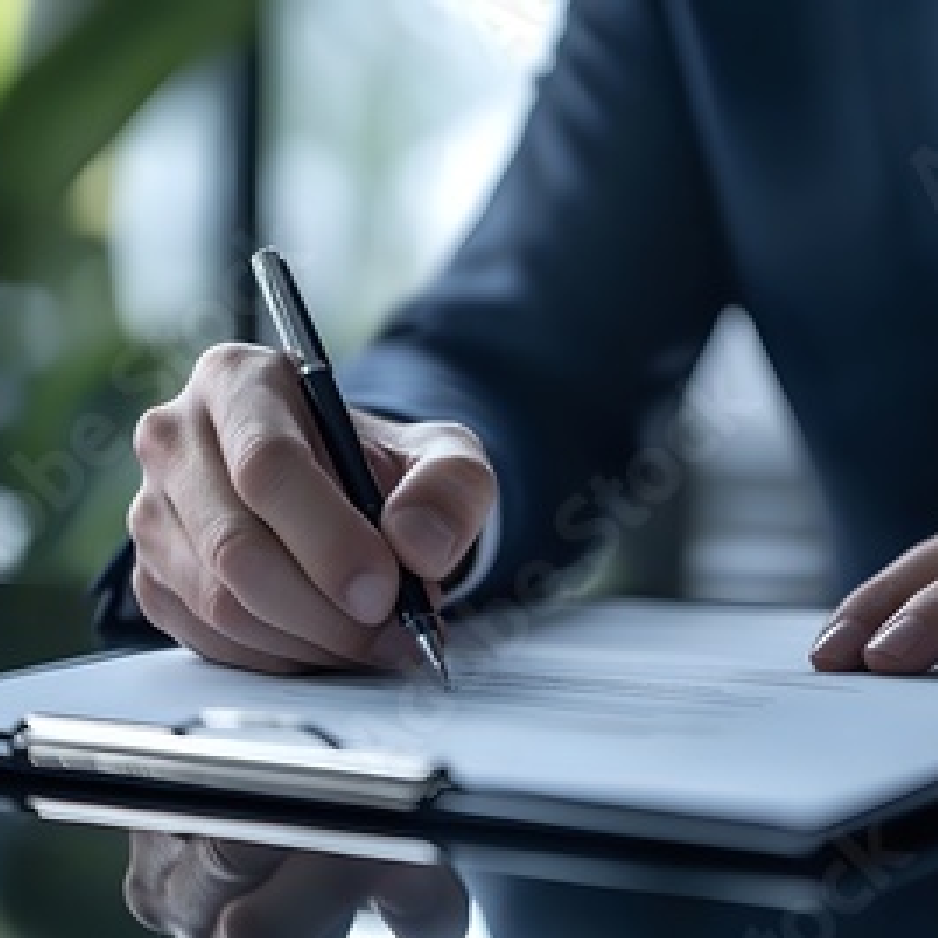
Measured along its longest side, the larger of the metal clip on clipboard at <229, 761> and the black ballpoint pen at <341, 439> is the black ballpoint pen.
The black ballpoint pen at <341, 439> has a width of 0.4 inches.
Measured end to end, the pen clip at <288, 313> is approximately 1.5 inches.
